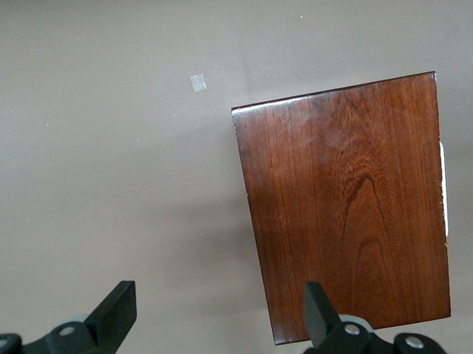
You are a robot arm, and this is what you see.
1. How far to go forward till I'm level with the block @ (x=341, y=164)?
8.3 inches
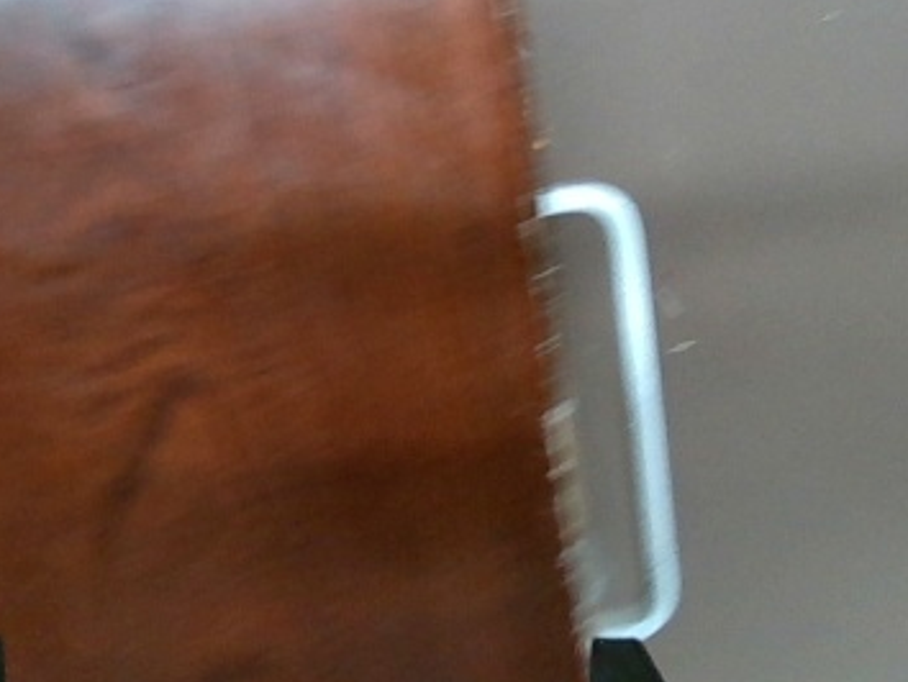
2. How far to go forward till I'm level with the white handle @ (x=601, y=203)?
12.4 inches
